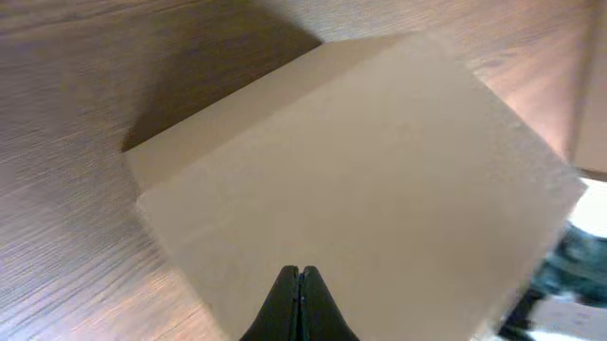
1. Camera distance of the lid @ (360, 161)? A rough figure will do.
15 centimeters
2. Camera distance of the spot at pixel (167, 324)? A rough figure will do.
26 centimeters
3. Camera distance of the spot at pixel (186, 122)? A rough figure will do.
22 centimeters
